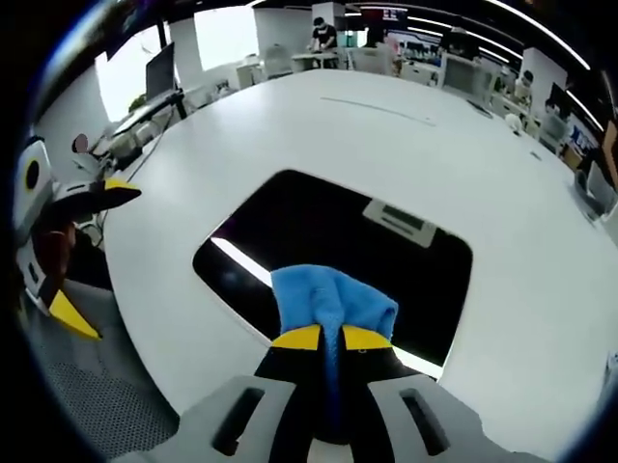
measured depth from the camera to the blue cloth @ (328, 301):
120 millimeters
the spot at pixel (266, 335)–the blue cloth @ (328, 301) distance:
53 millimeters
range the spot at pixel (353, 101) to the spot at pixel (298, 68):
3634 millimeters
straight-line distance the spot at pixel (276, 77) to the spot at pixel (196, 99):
2277 millimeters
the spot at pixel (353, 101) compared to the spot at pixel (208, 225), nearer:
the spot at pixel (208, 225)
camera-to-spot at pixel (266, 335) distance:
128 millimeters
